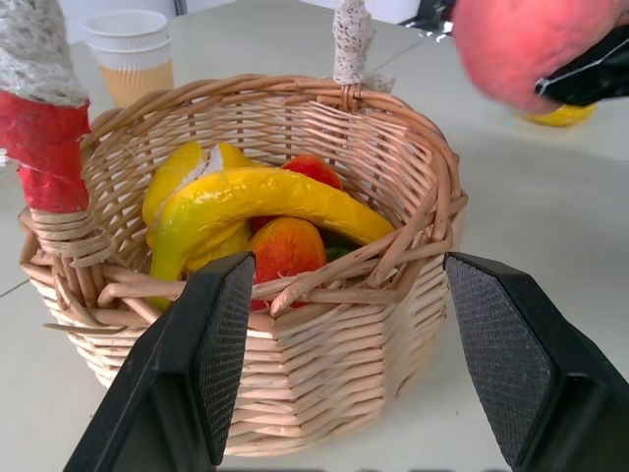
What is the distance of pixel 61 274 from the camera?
12.3cm

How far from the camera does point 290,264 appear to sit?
0.201 metres

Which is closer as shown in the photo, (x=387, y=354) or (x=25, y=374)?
(x=387, y=354)

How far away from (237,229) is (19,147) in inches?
5.10

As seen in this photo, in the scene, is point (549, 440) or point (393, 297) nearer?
point (549, 440)

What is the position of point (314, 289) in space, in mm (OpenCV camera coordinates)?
(0, 16, 122)

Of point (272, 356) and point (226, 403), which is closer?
point (226, 403)

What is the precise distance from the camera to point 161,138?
9.54 inches

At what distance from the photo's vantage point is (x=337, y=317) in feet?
0.427

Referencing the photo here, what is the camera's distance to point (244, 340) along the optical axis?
0.097 m

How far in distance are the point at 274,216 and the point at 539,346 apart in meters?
0.173

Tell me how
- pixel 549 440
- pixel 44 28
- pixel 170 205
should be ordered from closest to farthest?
pixel 549 440, pixel 44 28, pixel 170 205

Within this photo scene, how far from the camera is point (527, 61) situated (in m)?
0.139

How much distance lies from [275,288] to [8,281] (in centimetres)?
25.4

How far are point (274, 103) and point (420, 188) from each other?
11.8cm

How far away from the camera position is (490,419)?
0.080 m

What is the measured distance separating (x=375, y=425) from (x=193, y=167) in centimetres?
18.0

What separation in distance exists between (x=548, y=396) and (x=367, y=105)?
0.212 metres

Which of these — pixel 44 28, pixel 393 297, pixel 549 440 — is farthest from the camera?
pixel 393 297

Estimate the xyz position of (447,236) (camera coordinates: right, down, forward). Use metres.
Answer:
(0.048, 0.000, 0.140)

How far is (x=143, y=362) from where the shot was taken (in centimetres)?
6.4

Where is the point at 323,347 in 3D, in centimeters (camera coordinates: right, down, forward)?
(0.3, 3.9, 13.8)

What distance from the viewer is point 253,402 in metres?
0.150
